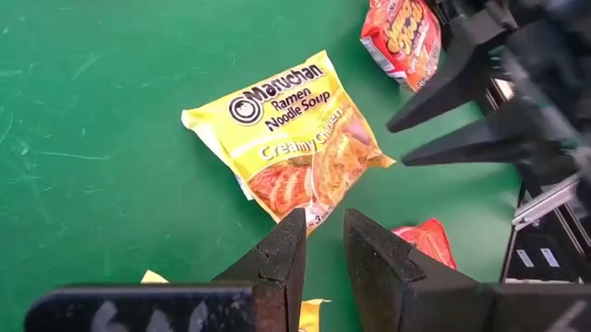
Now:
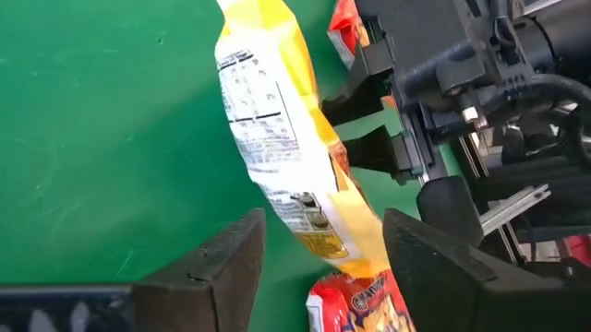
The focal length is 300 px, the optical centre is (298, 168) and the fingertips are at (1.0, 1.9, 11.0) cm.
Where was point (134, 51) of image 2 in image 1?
[216, 70]
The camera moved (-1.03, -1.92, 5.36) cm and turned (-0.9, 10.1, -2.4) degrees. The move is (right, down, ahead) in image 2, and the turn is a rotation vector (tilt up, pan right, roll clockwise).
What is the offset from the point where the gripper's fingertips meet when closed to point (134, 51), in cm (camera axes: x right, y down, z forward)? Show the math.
Match in image 1: (216, 70)
Lens distortion: small
With the camera's turn undone = (216, 70) rotated by (0.9, -10.1, 2.4) degrees = (160, 53)
Parallax in x = 160 - 134 = 26 px
Pixels from centre = 160 - 298 = -138 px
Depth = (focal length * move right - pixels from centre * move ahead) / parallax = (300 * (-1.03) - (-138) * 5.36) / 26 = (-309 - (-739.68)) / 26 = 430.68 / 26 = 16.6 cm
Right of the camera: about -9.2 cm
Down from the camera: about -6.6 cm
Offset = (right, down, depth) - fingertips = (-9.2, -6.6, 16.6) - (1.0, 1.9, 11.0) = (-10.2, -8.5, 5.6) cm
Is that point where the fingertips would close? no
